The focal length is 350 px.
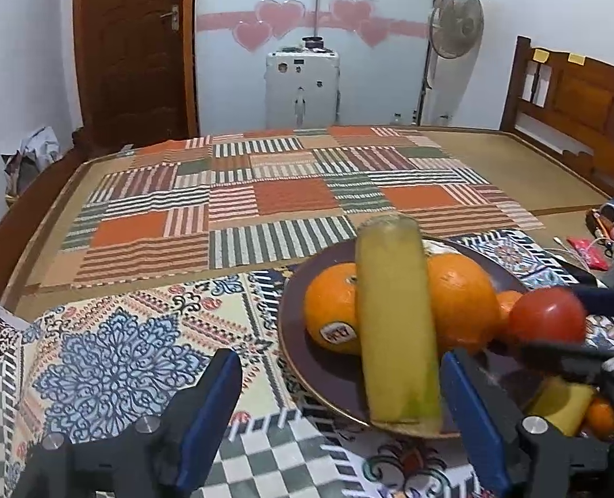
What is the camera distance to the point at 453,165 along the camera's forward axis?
1.032m

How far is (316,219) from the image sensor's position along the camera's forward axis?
73.4 cm

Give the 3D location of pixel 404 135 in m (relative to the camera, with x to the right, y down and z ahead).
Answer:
(0.365, -0.438, 1.271)

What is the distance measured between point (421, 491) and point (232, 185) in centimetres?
82.1

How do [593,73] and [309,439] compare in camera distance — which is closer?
[309,439]

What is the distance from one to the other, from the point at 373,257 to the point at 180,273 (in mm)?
492

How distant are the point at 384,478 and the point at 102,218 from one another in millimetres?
830

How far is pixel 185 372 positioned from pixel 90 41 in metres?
2.723

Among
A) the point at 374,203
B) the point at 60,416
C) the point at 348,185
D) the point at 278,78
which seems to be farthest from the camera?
the point at 278,78

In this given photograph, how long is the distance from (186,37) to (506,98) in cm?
168.3

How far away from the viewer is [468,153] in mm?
1150

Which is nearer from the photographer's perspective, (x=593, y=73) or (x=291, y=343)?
(x=291, y=343)

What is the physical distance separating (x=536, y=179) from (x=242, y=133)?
41.35 inches

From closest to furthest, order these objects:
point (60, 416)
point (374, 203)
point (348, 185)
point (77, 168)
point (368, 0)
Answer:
point (60, 416)
point (374, 203)
point (348, 185)
point (77, 168)
point (368, 0)

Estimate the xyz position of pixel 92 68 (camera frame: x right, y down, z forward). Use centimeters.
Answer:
(-158.9, -130.9, 197.7)

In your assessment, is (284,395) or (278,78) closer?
(284,395)

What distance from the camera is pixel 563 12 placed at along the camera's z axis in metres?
0.966

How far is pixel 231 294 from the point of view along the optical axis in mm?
283

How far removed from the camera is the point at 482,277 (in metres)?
0.184

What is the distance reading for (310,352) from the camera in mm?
212

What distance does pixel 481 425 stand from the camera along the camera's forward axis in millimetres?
68

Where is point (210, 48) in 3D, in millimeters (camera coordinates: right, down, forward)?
(-563, -1121, 1706)

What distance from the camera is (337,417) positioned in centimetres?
19.1
